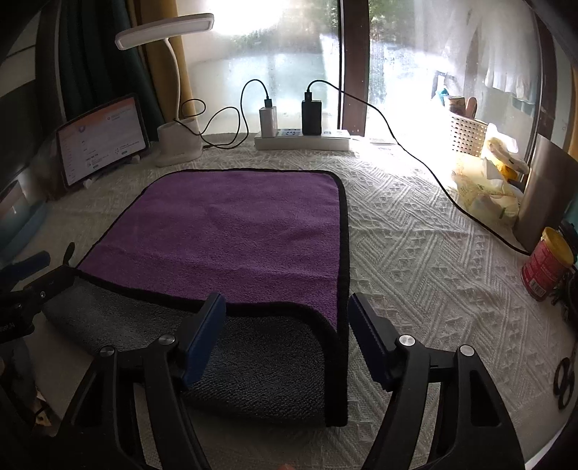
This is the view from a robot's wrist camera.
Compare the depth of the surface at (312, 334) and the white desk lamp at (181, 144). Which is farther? the white desk lamp at (181, 144)
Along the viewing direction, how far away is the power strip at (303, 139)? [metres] 0.390 m
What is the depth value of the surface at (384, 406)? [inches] 3.7 in
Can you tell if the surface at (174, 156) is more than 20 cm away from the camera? yes
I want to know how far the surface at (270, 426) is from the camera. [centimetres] 8.6 cm
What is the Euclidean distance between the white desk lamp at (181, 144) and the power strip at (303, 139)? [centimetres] 25.5 cm
